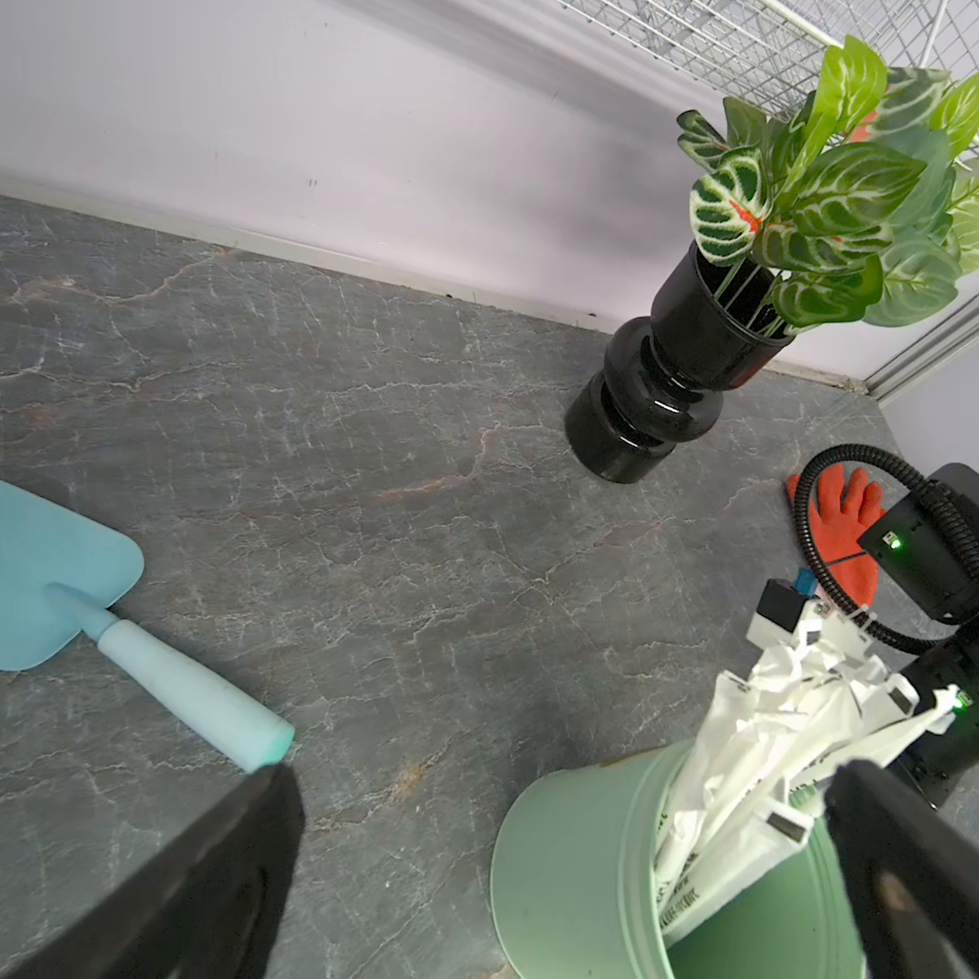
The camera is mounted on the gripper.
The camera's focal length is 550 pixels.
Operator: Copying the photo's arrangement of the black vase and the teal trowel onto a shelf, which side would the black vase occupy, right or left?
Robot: right
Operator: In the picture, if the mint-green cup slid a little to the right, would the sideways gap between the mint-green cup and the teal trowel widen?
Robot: yes
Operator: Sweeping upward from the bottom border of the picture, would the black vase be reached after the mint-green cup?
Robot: yes
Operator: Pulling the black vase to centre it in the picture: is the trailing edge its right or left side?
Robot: right
